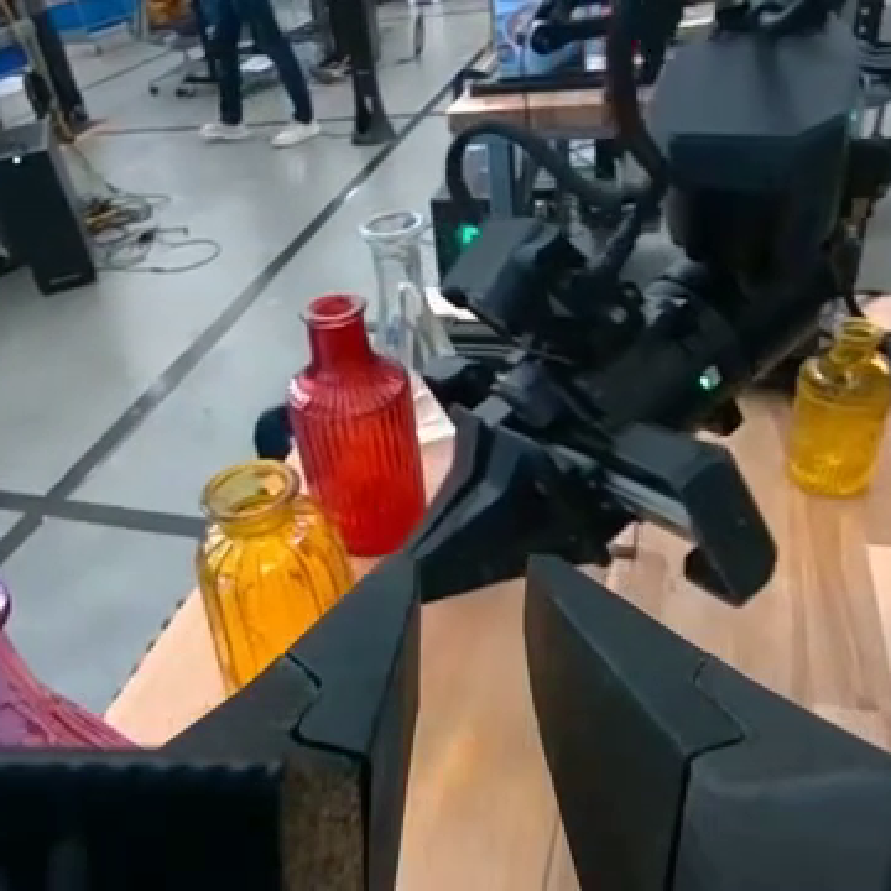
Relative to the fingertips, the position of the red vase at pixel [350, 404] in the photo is higher.
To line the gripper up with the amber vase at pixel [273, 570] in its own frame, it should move 5.9 cm left and 8.1 cm down.
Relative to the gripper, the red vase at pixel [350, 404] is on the left.
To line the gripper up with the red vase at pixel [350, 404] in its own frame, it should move 3.8 cm left and 4.9 cm down.
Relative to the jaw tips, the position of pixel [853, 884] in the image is lower.
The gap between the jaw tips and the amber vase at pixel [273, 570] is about 18.6 cm.
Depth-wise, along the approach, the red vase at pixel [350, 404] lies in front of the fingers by 25.6 cm.
